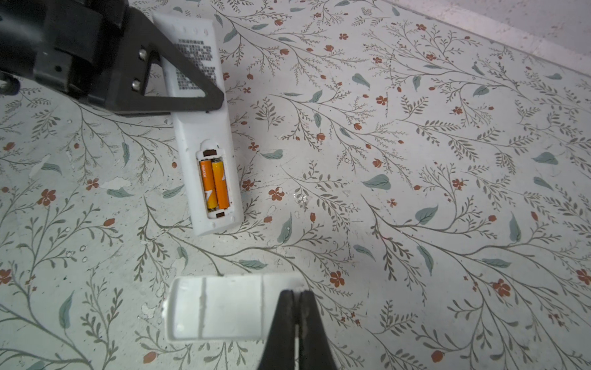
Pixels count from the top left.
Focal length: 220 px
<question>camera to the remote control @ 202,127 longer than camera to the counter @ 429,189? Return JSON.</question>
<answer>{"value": false}</answer>
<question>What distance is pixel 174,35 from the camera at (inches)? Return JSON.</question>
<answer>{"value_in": 7.1}</answer>
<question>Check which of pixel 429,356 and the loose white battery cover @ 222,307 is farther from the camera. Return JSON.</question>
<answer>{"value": "pixel 429,356"}</answer>
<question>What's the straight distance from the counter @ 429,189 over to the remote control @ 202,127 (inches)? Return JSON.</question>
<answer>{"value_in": 10.2}</answer>
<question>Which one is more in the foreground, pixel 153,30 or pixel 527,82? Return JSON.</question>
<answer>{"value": "pixel 153,30"}</answer>
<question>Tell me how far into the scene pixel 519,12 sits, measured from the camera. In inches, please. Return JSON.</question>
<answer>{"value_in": 14.6}</answer>
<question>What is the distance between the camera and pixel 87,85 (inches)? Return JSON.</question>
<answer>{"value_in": 5.7}</answer>
